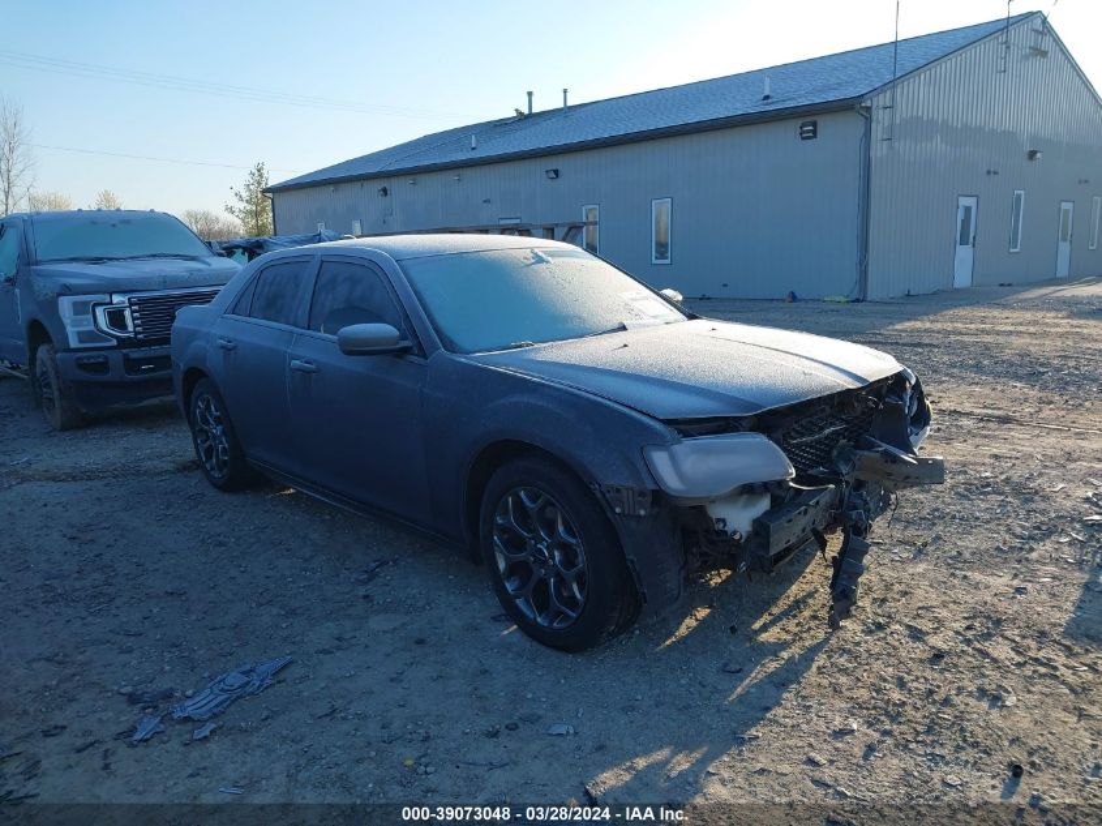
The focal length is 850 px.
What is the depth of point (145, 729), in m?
3.074
